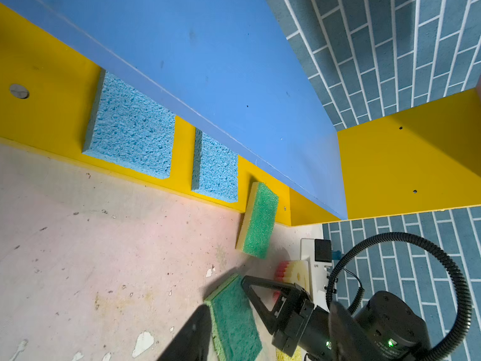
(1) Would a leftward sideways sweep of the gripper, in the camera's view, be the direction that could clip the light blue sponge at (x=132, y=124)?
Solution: yes
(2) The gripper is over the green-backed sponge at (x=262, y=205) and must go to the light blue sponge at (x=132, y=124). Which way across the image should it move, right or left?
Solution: left
